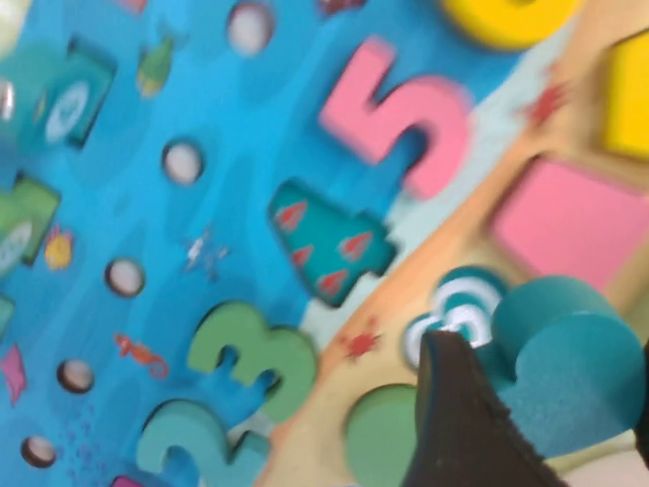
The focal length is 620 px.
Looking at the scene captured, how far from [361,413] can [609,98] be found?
0.352ft

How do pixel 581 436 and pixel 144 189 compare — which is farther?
pixel 144 189

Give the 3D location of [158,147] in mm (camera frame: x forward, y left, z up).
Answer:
(169, 46, 28)

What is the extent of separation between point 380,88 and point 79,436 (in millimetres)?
143

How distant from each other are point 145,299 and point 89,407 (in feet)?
0.140

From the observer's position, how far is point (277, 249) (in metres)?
0.175

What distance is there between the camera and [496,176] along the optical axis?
16.2cm

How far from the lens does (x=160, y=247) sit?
0.581 ft

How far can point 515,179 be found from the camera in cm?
16.1

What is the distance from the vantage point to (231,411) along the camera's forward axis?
190 mm

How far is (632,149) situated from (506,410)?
0.098m

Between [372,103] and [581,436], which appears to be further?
[372,103]

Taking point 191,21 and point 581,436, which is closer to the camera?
point 581,436

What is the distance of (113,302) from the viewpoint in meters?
0.184

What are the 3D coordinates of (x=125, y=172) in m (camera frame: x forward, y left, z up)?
(0.172, 0.056, 0.021)

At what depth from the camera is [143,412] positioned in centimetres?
19.3

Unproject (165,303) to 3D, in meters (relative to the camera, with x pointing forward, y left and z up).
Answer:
(0.182, 0.047, -0.016)

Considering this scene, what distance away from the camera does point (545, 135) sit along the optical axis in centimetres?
15.8

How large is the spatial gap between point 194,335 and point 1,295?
6.2 centimetres

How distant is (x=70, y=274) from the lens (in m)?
0.184
